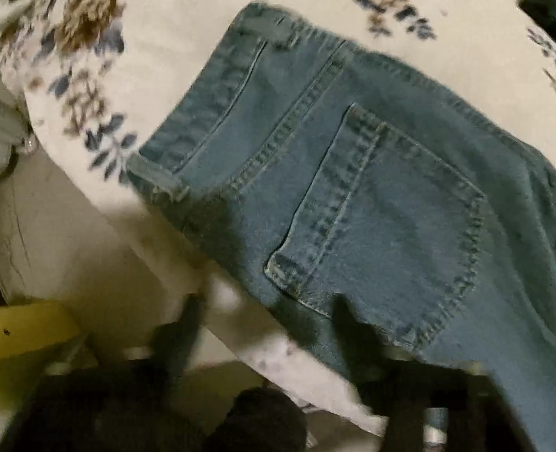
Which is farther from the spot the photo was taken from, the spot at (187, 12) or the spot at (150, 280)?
The spot at (150, 280).
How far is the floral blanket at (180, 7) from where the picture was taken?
0.155 m.
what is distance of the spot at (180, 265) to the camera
0.148 m.
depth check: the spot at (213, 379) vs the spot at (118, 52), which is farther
The spot at (213, 379).
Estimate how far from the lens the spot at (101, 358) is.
0.577 m.
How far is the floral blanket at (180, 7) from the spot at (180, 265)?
0.191 m.
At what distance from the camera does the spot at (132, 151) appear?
0.151 m.
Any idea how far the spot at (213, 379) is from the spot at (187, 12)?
0.631 m.
